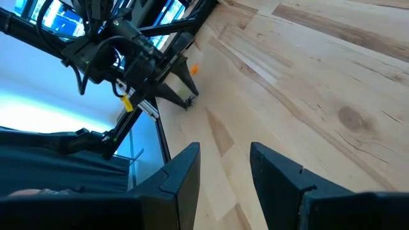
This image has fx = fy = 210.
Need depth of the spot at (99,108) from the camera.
3.477 m.
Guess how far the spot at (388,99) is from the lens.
0.181 m.
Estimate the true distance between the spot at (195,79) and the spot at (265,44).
0.177 m.
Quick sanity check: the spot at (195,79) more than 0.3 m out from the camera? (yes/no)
Yes.
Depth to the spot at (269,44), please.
0.324 m.
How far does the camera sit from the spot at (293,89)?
0.260 m.
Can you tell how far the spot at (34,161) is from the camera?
1.821 m.
